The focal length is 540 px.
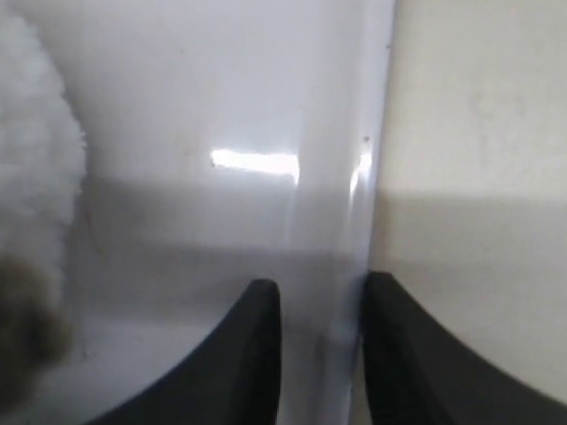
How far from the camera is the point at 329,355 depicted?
129 millimetres

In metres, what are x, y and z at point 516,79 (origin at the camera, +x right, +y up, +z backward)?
(0.054, 0.031, -0.123)

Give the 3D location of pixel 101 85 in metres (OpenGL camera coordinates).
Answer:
(-0.045, 0.031, -0.133)

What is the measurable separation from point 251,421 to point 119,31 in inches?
3.89

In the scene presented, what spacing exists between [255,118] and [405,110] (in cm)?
3.6

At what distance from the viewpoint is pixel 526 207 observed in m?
0.124

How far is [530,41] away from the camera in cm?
12.2

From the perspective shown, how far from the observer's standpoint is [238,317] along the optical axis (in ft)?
0.320

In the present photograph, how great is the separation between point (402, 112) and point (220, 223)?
0.052m

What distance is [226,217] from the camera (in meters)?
0.131

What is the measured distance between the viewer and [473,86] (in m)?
0.125

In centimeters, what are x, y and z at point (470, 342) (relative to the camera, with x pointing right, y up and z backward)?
(4.4, -3.1, -12.8)

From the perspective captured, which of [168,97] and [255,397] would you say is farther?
[168,97]

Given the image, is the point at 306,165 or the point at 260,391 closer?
the point at 260,391

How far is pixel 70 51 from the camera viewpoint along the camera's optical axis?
0.134 meters

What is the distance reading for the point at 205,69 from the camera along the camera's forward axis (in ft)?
0.428

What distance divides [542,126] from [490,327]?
48mm

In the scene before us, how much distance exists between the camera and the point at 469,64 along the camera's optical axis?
0.412 feet

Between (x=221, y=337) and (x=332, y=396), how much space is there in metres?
0.050

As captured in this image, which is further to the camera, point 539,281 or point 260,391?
point 539,281

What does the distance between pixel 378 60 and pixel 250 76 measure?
3.1cm
